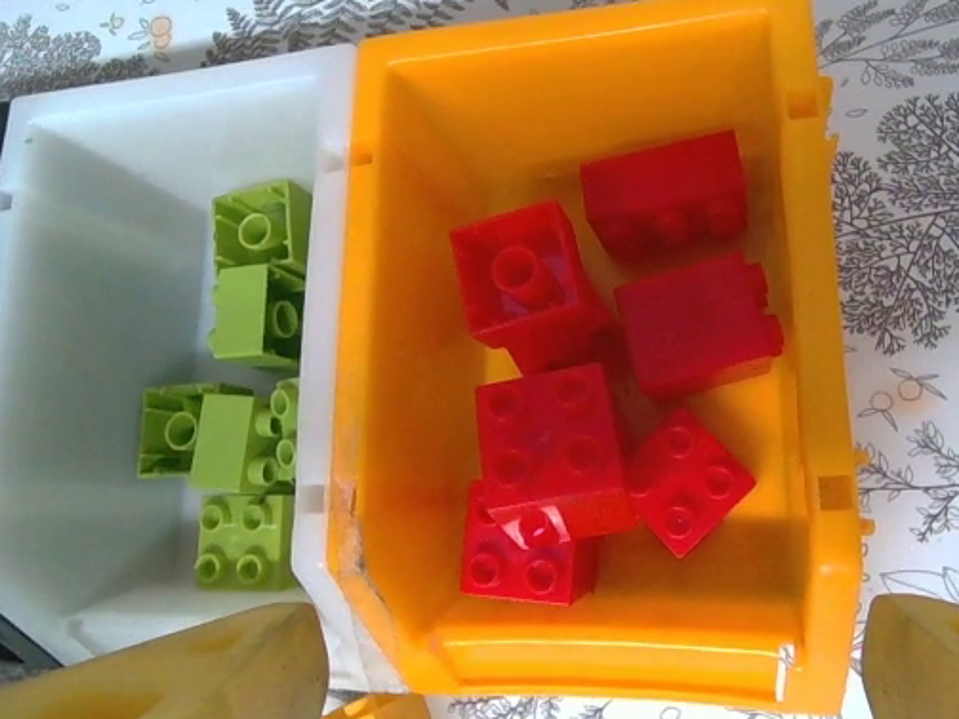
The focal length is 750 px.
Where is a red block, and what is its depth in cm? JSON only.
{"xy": [670, 197], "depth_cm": 21.9}
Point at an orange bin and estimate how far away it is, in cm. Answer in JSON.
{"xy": [479, 121], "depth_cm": 21.8}
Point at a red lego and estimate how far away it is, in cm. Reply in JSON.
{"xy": [683, 479], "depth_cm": 21.5}
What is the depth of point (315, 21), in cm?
30.8
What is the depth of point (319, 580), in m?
0.178
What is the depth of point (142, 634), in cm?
22.4
